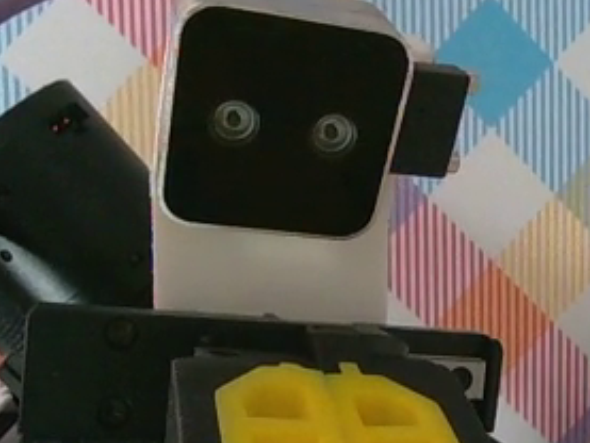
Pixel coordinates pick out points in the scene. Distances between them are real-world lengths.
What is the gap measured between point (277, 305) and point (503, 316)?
0.638 meters

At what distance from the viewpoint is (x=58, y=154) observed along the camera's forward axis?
0.742 feet

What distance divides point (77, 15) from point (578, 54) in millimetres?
452

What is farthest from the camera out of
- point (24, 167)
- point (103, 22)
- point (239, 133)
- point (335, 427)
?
point (103, 22)

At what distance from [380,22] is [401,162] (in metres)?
0.029

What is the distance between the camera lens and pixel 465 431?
0.134m

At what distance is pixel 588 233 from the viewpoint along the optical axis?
78.3 cm

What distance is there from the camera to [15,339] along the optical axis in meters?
0.254

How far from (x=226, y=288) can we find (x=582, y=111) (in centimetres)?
68.2

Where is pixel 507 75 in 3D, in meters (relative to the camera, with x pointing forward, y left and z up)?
(0.773, -0.199, 0.136)

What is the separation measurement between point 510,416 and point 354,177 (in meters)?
0.679

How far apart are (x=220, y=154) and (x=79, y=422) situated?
57 millimetres

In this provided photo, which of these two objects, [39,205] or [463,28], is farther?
[463,28]

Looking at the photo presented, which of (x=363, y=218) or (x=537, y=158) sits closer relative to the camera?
(x=363, y=218)

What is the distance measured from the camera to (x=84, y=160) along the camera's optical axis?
0.753 ft

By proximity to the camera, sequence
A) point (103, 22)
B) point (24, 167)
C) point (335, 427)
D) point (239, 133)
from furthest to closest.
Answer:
1. point (103, 22)
2. point (24, 167)
3. point (239, 133)
4. point (335, 427)

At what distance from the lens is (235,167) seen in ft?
0.517

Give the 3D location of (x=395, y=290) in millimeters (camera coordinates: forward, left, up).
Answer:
(768, -93, -64)

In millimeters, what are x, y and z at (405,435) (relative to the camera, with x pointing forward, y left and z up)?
(131, -18, -34)

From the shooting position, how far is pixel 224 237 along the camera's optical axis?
0.167 meters

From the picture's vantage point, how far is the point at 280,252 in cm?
17.0

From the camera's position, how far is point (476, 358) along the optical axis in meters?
0.187

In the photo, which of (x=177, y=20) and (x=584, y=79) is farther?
(x=584, y=79)
